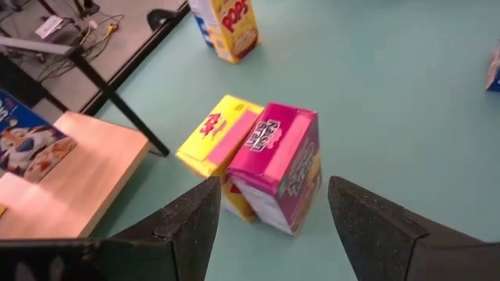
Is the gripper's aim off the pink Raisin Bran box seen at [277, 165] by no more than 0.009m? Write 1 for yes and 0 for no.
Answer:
0
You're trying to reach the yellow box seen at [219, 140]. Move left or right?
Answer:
left
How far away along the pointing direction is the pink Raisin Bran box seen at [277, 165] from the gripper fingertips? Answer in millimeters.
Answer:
62mm
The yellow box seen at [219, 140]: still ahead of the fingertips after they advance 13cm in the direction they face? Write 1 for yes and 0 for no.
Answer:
0
